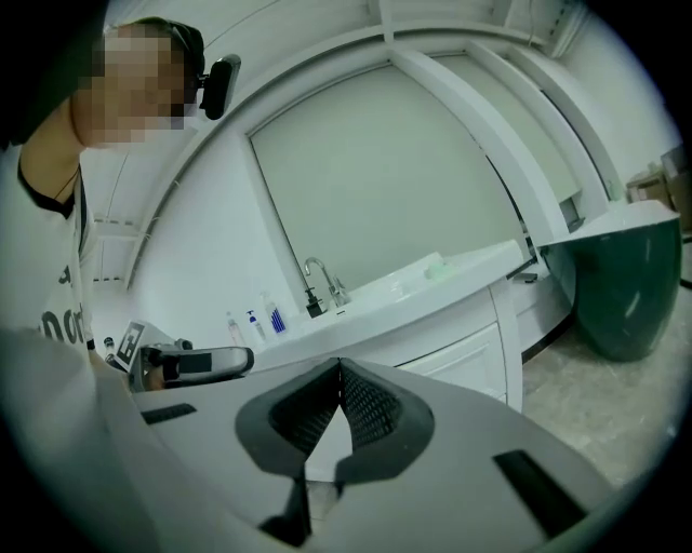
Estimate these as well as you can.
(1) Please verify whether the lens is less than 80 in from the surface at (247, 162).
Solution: Yes
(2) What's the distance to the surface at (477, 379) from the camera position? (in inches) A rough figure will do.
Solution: 11 in from the camera.
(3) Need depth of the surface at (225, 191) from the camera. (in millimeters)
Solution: Depth: 1024 mm.
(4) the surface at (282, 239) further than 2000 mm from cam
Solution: No
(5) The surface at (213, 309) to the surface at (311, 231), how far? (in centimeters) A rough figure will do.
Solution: That's roughly 103 cm.
